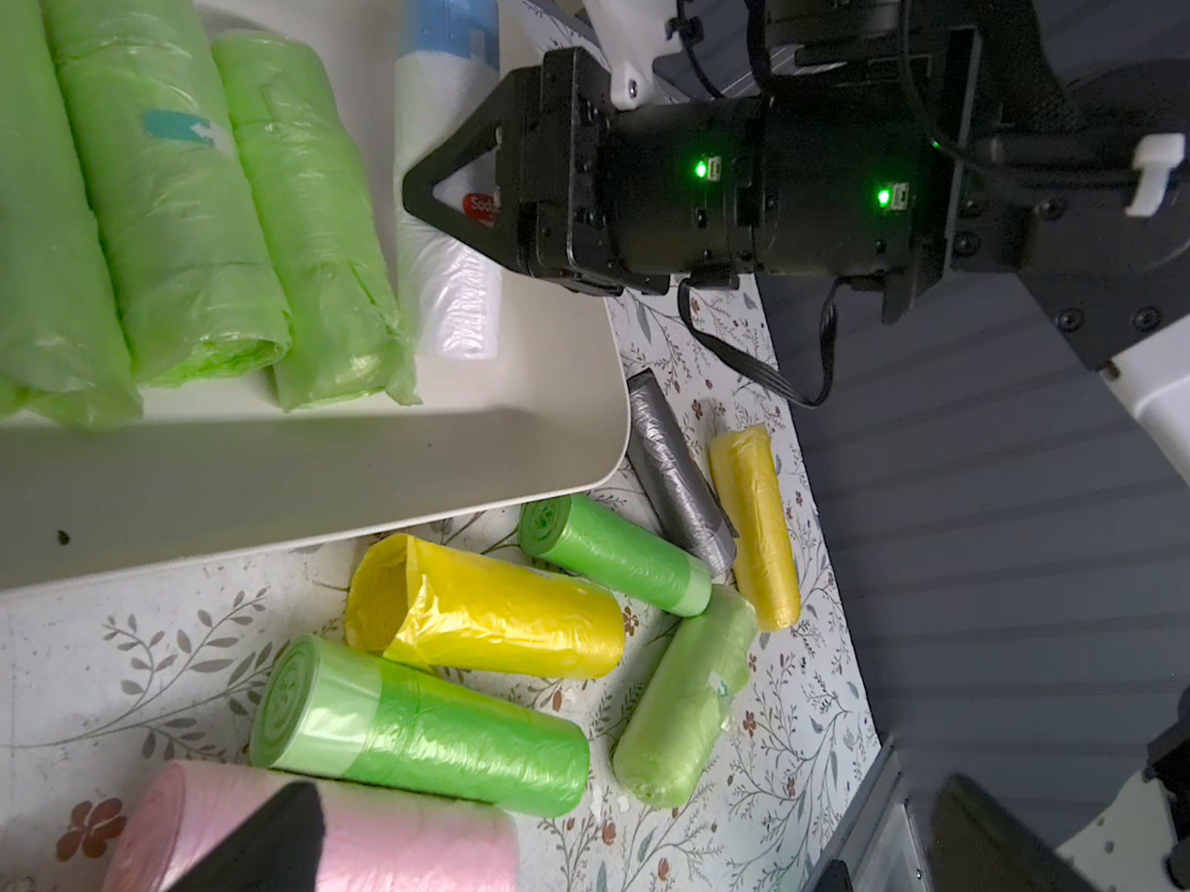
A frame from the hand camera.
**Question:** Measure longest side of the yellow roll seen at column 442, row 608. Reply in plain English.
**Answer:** The length of the yellow roll seen at column 442, row 608 is about 5.6 inches.

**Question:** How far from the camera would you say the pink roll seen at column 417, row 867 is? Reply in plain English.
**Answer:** Seen from the camera, the pink roll seen at column 417, row 867 lies at a depth of 8.6 inches.

